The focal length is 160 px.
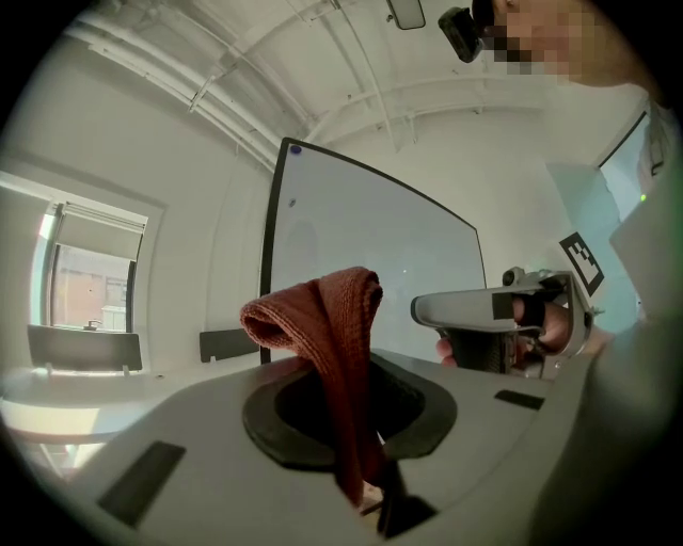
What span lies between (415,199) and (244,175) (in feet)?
5.818

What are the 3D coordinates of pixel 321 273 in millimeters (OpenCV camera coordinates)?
(-48, 6, 356)

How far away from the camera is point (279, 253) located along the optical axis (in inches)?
12.50

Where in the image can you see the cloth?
[326, 321]

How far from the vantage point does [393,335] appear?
42.4 cm

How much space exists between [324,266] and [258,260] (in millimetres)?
1495

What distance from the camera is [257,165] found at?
1.577 m

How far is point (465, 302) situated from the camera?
10.4 centimetres

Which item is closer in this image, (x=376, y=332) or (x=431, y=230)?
(x=376, y=332)

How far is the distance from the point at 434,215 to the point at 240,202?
5.626 feet

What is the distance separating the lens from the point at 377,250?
44.4 cm

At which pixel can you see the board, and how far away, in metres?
(363, 257), 0.417 metres

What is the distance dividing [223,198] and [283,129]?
1435mm

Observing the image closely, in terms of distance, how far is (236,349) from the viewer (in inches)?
45.09

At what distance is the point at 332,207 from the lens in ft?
1.306

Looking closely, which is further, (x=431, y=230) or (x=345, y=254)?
(x=431, y=230)

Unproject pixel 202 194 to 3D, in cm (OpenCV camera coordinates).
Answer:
(-123.2, -66.8, 106.1)

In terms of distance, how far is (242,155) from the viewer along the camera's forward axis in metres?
1.388

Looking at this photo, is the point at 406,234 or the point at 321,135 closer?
the point at 406,234
